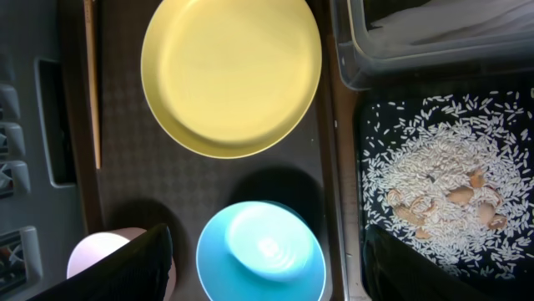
1. From the tips of the fingers, how far forward along the approach axis is the yellow plate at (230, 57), in cm?
22.1 cm
2. up or down in the picture so the gripper points at the yellow plate
Up
3. Camera view: the yellow plate left or right of the gripper?
Left
